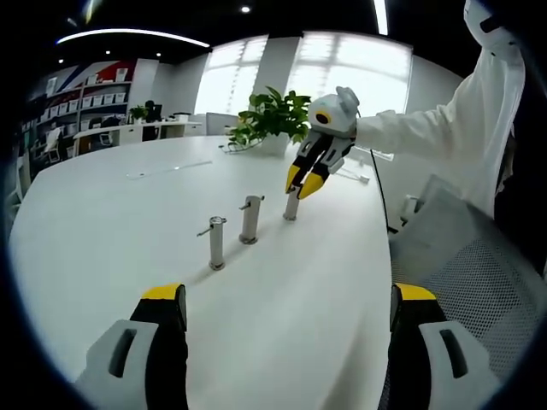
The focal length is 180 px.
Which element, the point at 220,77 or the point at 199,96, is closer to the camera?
the point at 220,77

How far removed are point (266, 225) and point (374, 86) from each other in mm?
2558

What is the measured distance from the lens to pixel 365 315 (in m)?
0.170

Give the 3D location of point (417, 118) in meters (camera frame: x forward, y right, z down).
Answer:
(0.264, 0.272, -0.187)

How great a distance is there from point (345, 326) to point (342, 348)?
2.8 centimetres

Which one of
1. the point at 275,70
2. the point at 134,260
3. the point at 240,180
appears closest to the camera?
the point at 134,260

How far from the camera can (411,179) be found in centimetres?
192.5

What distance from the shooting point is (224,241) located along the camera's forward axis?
24.1cm

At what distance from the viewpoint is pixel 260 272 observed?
0.677 feet

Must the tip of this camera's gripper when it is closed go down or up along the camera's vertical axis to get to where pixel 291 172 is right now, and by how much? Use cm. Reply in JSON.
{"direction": "up", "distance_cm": 12.1}

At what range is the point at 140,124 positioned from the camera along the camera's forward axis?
201.1 centimetres

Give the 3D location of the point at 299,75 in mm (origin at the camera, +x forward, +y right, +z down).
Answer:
(2185, 214, -2006)

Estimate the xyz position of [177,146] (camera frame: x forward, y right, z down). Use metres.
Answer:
(0.723, -0.518, -0.300)

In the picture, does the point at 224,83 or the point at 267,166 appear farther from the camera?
the point at 224,83

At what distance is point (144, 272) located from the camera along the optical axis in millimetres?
149

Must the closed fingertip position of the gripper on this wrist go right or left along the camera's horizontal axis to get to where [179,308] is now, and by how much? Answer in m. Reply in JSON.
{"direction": "left", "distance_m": 0.058}

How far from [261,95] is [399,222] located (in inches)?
90.75

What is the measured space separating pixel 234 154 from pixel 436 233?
767 millimetres

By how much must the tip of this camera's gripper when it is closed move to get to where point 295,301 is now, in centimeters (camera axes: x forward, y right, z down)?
(6.1, 0.7, 4.1)

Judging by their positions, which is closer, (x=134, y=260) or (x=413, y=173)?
(x=134, y=260)

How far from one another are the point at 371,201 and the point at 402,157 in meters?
1.901

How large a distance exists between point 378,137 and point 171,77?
231.70 inches

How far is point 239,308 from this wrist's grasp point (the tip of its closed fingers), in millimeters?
73

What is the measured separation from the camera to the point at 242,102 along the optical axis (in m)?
2.781

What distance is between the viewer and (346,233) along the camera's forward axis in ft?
1.103

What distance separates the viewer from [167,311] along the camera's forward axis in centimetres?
6.4

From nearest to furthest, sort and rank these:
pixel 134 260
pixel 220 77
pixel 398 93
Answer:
pixel 134 260 < pixel 398 93 < pixel 220 77
